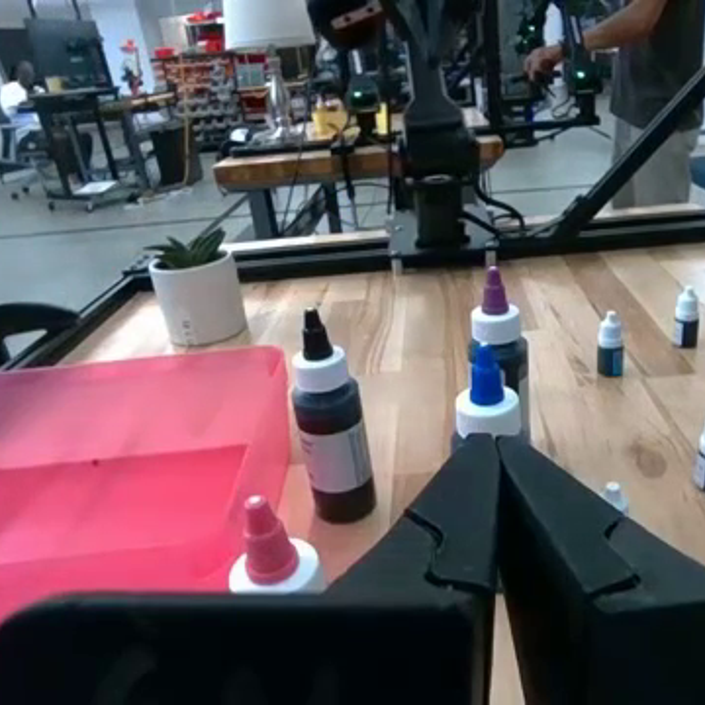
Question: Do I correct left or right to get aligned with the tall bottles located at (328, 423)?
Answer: left

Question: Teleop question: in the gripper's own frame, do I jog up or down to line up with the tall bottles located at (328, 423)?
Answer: down

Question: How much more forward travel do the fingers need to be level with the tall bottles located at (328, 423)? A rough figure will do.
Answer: approximately 8 inches

